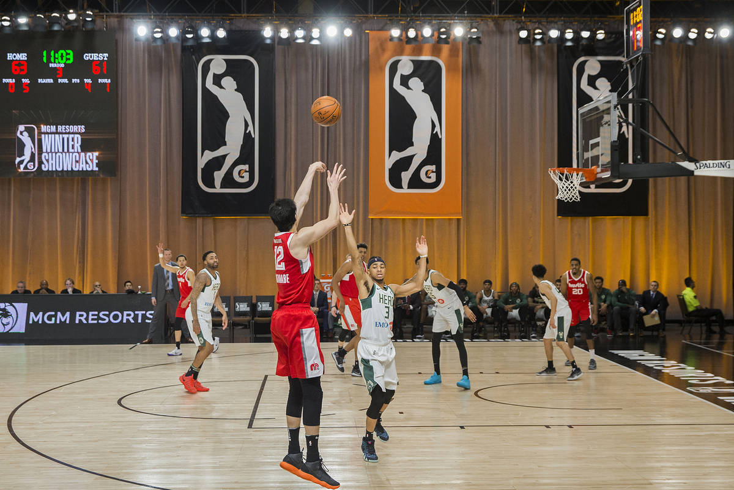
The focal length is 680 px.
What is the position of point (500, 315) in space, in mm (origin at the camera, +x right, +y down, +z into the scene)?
(2959, 1564, 15117)

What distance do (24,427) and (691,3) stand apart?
1776 centimetres

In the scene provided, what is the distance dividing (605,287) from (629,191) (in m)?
2.47

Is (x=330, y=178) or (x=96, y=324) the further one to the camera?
(x=96, y=324)

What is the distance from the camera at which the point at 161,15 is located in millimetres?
16797

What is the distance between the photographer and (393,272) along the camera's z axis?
17359 millimetres

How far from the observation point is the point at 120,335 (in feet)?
45.5

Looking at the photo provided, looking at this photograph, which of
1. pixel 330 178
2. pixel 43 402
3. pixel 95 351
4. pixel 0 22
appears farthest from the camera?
pixel 0 22

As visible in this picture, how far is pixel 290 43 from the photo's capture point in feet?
54.7

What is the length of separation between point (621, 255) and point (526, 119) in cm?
426

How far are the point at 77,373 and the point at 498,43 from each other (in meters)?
12.8

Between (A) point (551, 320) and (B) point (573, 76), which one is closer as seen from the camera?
(A) point (551, 320)

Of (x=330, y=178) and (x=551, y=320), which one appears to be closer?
(x=330, y=178)

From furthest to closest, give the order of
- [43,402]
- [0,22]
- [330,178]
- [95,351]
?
[0,22]
[95,351]
[43,402]
[330,178]

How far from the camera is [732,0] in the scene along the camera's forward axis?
57.0 feet

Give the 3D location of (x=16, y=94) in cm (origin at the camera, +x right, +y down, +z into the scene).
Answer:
(-828, -355, 1614)

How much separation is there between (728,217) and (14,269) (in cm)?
1826

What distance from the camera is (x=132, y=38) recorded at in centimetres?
1708

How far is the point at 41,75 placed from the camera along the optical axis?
16.2 m

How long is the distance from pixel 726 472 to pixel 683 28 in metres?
14.8

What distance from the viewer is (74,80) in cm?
1622

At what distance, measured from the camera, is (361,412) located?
7387 millimetres

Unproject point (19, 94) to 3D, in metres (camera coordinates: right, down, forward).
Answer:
(-8.22, -3.56, 16.14)
